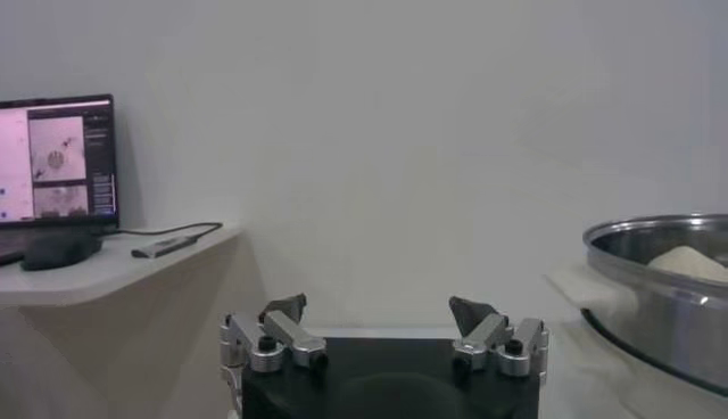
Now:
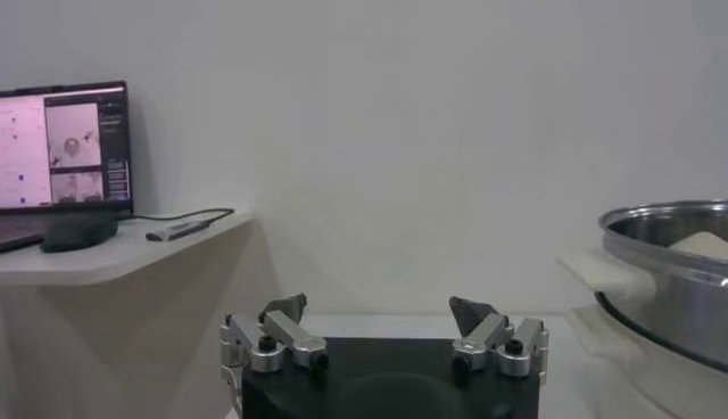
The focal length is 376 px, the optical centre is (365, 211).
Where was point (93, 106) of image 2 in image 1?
[78, 119]
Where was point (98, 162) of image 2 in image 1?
[83, 175]
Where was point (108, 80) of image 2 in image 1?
[94, 93]
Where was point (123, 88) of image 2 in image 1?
[109, 101]
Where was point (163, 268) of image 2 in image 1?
[149, 282]
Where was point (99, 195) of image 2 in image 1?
[83, 209]
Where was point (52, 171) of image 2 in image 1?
[35, 185]
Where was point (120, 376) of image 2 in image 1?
[103, 394]
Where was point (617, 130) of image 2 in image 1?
[600, 144]
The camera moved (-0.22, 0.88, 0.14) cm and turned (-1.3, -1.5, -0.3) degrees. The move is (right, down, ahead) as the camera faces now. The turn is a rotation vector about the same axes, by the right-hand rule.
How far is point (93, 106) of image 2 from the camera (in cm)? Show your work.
In image 1: (78, 119)
Lens distortion: small
With the camera's turn undone = (78, 119) rotated by (1.3, 1.5, 0.3) degrees = (92, 110)
Disparity in y = 110 - 106 = 4 px, too small to triangulate
Estimated depth ~ 70.6 cm
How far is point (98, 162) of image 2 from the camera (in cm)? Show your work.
In image 1: (83, 175)
Lens distortion: small
With the camera's turn undone = (83, 175) rotated by (1.3, 1.5, 0.3) degrees = (98, 166)
Disparity in y = 166 - 162 = 4 px, too small to triangulate
Estimated depth ~ 70.8 cm
